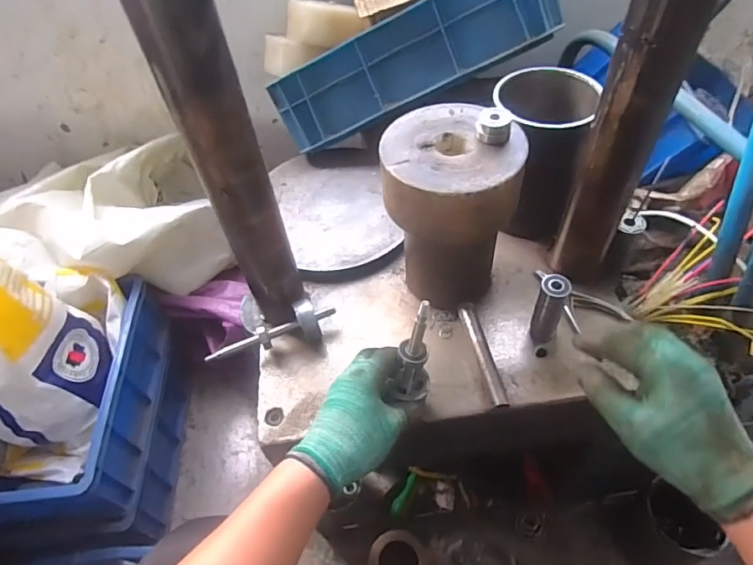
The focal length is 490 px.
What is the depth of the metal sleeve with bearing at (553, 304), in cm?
57.5
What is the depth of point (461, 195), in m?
0.510
